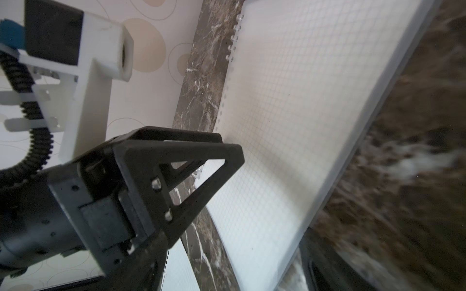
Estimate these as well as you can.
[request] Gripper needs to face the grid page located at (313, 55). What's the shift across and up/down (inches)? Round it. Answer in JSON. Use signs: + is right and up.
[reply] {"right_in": 2, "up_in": 3}
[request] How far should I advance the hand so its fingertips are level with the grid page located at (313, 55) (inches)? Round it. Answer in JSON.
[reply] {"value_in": 2}
